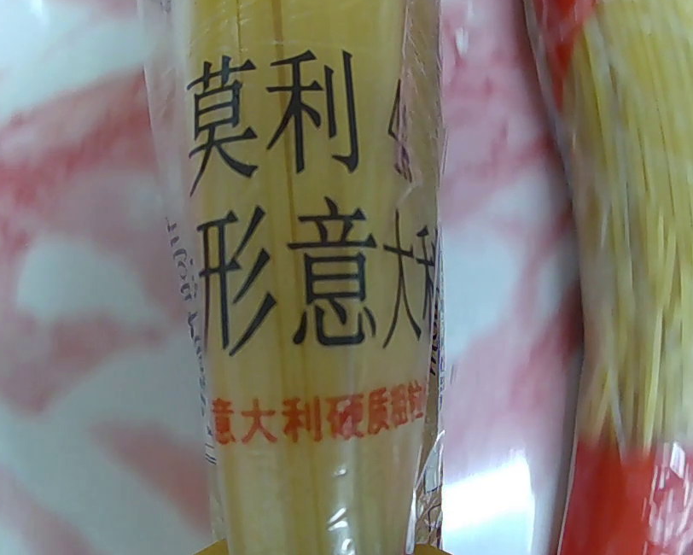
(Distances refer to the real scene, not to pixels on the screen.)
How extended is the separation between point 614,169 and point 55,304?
12.0 cm

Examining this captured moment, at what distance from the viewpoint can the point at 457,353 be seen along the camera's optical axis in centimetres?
12.4

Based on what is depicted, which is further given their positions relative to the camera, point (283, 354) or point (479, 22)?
point (479, 22)

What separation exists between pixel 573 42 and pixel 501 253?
0.170ft

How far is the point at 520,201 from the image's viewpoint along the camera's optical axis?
128 millimetres

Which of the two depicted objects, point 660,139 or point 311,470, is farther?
point 660,139

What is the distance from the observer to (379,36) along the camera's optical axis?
0.054 metres

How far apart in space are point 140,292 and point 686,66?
0.130 meters

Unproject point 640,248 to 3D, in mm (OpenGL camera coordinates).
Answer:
(61, 6, -108)

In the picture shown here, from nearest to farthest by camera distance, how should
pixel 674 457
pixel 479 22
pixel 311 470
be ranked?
pixel 311 470 → pixel 674 457 → pixel 479 22

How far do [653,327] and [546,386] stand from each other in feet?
0.102

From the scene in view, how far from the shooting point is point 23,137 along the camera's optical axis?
0.108m

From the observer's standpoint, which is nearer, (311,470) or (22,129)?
(311,470)

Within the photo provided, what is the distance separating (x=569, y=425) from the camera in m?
0.129

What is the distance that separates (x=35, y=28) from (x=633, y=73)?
0.135m

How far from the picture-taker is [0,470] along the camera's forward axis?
0.103 meters

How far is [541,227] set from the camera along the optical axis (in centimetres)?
12.9

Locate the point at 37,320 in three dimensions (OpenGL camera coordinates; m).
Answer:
(-0.064, -0.009, -0.107)

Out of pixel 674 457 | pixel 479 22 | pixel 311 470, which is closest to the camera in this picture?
pixel 311 470

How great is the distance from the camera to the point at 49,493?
0.345 feet

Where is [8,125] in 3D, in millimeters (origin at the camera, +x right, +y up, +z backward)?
(-74, 34, -107)

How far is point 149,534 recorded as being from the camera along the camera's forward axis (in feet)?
0.358
